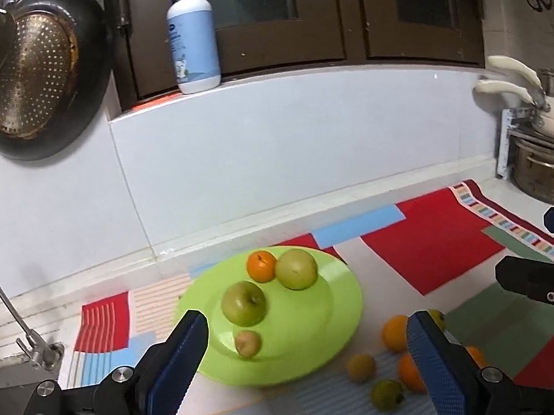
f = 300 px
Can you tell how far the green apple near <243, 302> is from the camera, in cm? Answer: 29.8 cm, roughly.
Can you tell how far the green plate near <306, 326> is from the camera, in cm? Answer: 30.8 cm, roughly.
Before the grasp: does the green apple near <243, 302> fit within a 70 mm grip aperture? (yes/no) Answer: Yes
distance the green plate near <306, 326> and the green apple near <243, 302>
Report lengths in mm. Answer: Close to 70 mm.
